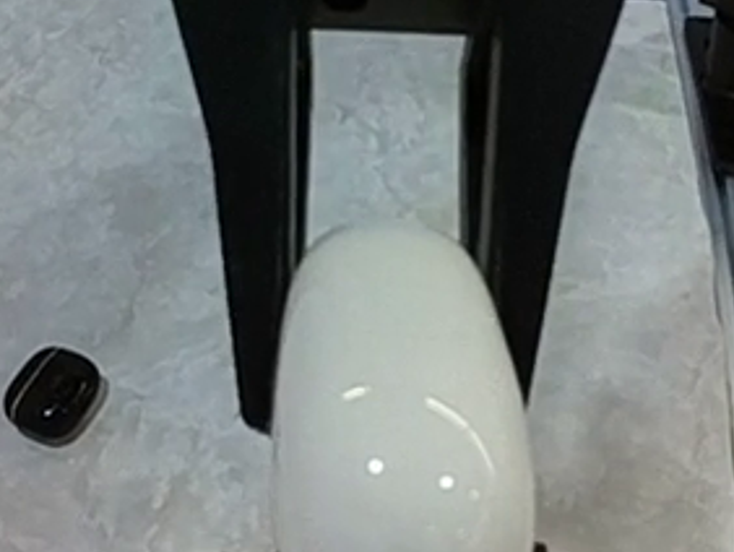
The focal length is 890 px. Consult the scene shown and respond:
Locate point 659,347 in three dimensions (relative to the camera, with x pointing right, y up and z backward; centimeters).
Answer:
(16.1, -4.2, -47.3)

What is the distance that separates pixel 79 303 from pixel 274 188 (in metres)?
0.457

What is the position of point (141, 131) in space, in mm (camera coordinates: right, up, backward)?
(-169, 106, -642)

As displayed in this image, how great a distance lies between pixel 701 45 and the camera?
658 millimetres

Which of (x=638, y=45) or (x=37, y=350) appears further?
(x=638, y=45)

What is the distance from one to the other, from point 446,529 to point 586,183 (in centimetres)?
52.5

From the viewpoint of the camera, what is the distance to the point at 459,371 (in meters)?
0.082

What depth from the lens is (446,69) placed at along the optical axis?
2.196 ft

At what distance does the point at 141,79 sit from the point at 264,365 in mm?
632

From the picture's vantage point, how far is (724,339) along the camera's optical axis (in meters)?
0.471

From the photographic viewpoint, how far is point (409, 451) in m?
0.075

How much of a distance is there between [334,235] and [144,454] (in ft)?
1.256

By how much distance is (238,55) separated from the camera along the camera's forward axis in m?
0.097

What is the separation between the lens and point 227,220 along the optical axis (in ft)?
0.330

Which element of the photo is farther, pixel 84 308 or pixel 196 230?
pixel 196 230

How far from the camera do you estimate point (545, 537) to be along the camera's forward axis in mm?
402

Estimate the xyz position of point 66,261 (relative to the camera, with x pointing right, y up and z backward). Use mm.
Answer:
(-193, 6, -551)

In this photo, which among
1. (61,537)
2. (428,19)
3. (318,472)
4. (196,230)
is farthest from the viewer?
(196,230)

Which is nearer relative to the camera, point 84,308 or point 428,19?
point 428,19

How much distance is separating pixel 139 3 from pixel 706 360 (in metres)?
0.594

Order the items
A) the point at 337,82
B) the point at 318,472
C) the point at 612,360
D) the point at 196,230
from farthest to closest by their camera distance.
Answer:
the point at 337,82
the point at 196,230
the point at 612,360
the point at 318,472

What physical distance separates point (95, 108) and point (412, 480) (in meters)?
0.649

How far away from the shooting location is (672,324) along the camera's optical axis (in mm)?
482
